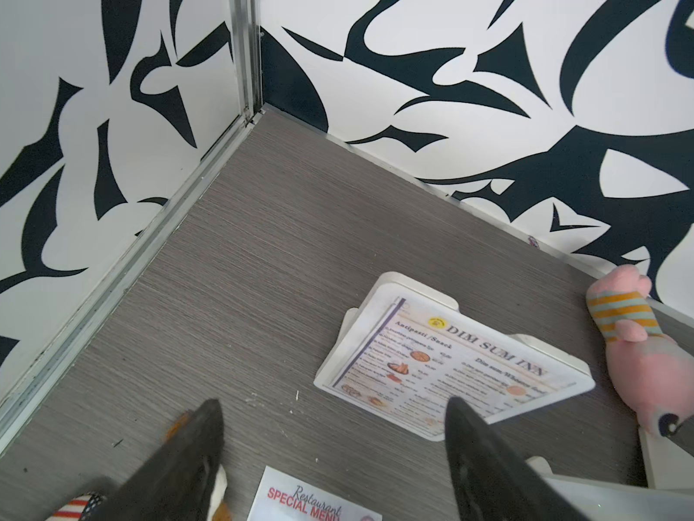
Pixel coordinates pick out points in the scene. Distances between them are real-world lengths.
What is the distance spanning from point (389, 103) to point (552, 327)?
16.57 inches

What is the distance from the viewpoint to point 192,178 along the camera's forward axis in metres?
0.436

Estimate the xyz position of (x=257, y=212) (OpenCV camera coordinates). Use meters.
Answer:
(-0.139, -0.071, 0.440)

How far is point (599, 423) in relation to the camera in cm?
44.4

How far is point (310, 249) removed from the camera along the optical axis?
438 millimetres

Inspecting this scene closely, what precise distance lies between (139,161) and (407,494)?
519mm

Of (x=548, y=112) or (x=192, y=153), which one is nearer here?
(x=548, y=112)

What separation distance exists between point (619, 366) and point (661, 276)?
0.232 m

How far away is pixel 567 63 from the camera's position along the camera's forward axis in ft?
1.166

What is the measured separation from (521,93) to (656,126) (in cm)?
16.4

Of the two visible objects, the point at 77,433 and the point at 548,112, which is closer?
the point at 77,433

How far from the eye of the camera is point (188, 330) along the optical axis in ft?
1.158

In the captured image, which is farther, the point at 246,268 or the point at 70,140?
the point at 246,268

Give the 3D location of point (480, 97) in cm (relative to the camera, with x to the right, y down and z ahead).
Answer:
(18.5, -21.3, 41.3)

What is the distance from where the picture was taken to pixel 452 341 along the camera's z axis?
0.747ft

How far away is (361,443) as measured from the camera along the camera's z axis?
35.4 cm

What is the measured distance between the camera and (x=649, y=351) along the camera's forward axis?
420 mm

